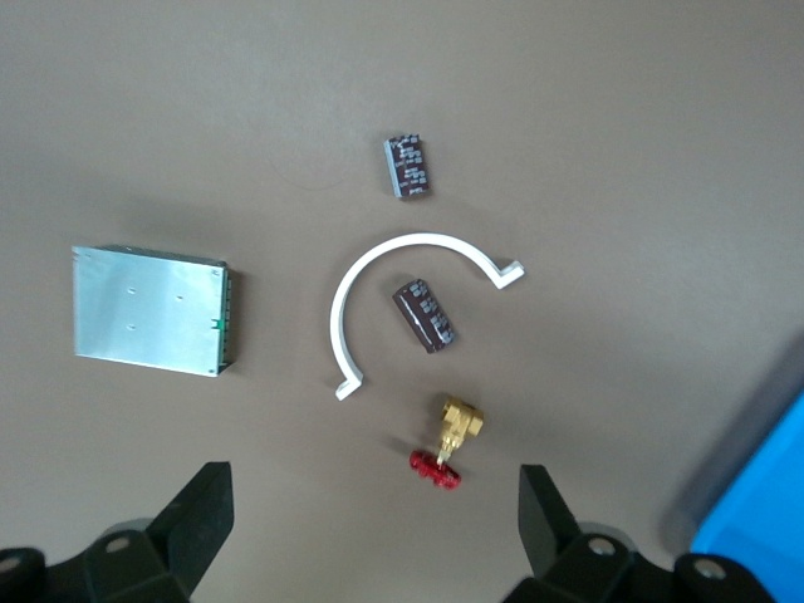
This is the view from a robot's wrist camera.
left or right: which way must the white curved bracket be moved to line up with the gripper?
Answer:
left
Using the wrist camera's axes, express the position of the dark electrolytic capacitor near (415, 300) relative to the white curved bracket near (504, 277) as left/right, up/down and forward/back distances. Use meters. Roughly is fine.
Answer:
left 0.07, then down 0.02, then forward 0.01
